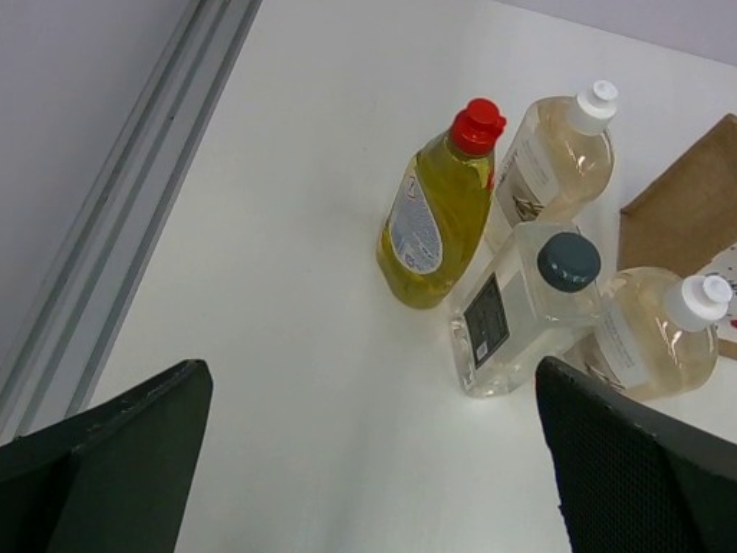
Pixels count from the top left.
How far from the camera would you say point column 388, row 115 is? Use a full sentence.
The range from the camera to point column 388, row 115 is 23.9 in.
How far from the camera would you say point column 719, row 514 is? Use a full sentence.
The range from the camera to point column 719, row 514 is 2.7 in.
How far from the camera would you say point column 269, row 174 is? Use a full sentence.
The range from the camera to point column 269, row 174 is 21.7 in.
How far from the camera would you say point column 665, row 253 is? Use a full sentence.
The range from the camera to point column 665, row 253 is 19.1 in.
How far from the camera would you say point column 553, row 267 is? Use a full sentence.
The range from the camera to point column 553, row 267 is 13.0 in.
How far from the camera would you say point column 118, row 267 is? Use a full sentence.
The range from the camera to point column 118, row 267 is 19.7 in.
